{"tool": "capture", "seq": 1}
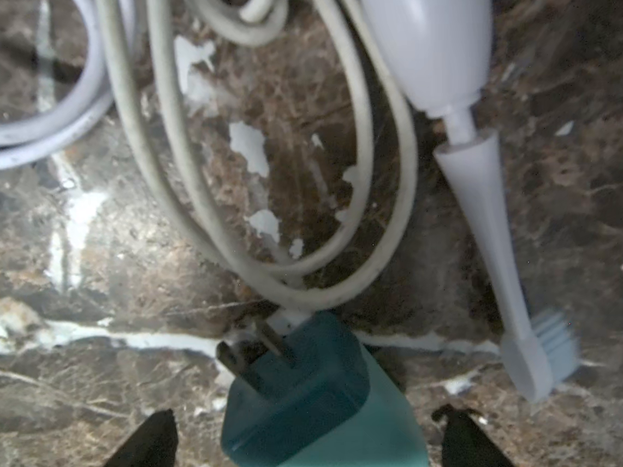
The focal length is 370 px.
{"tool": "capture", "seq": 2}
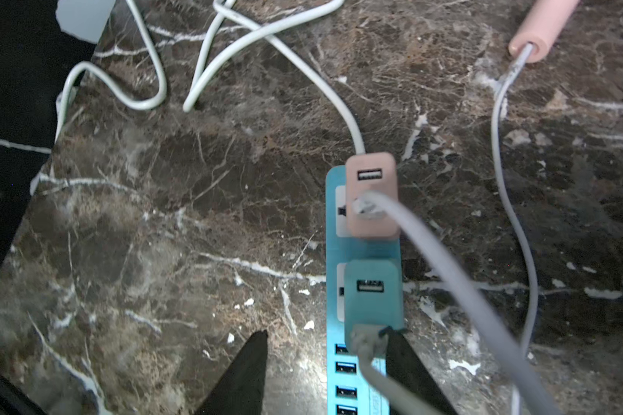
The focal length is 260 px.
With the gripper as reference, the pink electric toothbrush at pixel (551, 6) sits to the right.
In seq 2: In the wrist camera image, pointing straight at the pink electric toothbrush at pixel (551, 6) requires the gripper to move up.
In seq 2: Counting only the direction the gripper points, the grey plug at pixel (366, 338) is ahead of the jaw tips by 0.5 in.
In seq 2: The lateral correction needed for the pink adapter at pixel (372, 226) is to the right.
